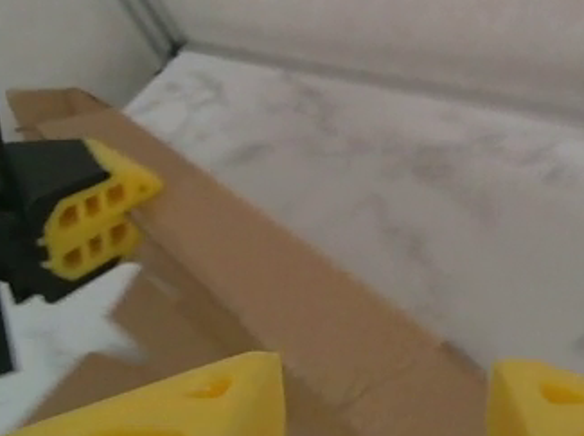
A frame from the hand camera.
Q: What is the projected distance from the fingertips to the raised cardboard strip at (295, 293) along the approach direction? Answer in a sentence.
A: The axial distance from the jaws to the raised cardboard strip at (295, 293) is 14 cm.
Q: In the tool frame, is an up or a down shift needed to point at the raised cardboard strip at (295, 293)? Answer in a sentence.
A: In the gripper's frame, pointing straight at the raised cardboard strip at (295, 293) requires the gripper to move down.
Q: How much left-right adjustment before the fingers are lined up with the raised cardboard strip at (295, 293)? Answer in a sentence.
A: Measured left/right from the fingertips, the raised cardboard strip at (295, 293) sits 3 cm left.
